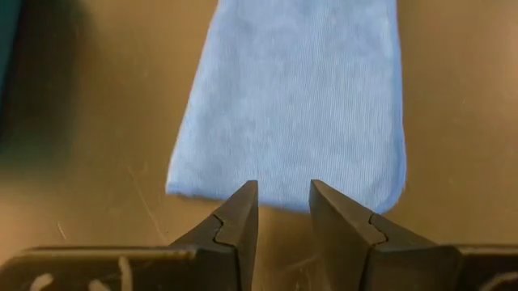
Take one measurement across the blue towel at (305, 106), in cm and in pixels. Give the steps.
True size ≈ 14.4 cm
Edge pixels: (188, 106), (401, 106)
Size in pixels = 401 - 188 = 213 px
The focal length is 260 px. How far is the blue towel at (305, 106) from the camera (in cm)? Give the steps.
Distance from the camera = focal length · true size / size in pixels = 260 · 14.4 / 213 = 17.6 cm
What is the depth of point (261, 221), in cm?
16.3
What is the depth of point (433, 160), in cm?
16.3
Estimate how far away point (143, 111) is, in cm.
19.5
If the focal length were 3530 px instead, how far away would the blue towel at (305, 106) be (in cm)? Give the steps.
Distance from the camera = focal length · true size / size in pixels = 3530 · 14.4 / 213 = 238.6 cm
